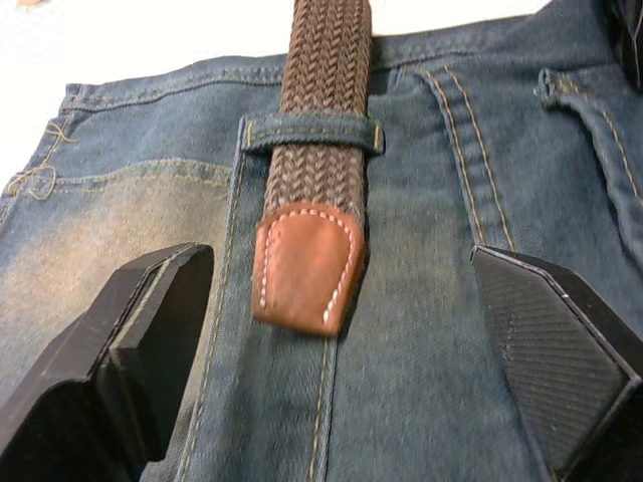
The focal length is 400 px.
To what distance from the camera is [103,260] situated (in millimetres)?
156

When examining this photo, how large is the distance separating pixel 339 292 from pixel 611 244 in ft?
0.249

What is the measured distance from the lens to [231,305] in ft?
0.409

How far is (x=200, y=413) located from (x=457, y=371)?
0.069m

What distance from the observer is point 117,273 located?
0.239 ft

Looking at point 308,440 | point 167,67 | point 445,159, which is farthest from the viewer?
point 167,67

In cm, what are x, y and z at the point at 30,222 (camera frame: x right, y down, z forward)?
(-13.6, -0.9, 18.3)

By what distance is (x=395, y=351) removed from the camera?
0.106 meters

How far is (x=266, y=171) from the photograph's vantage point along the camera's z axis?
0.481ft

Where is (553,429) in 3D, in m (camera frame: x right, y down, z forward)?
(0.041, 0.034, 0.069)

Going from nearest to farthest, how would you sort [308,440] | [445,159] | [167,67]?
[308,440], [445,159], [167,67]

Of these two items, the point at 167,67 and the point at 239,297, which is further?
the point at 167,67

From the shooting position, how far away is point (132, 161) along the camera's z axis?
0.183m

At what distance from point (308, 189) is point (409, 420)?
7.3 cm

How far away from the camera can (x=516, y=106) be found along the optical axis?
132mm

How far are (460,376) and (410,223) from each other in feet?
0.157

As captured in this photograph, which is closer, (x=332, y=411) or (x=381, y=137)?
(x=332, y=411)

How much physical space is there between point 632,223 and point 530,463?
68 mm

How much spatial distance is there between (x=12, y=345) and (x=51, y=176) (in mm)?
89

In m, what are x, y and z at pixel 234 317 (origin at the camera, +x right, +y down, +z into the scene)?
(-0.027, 0.024, 0.122)

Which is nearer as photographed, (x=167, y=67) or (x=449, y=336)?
(x=449, y=336)

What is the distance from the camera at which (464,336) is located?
10.3 centimetres

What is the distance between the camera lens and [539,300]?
0.074 m
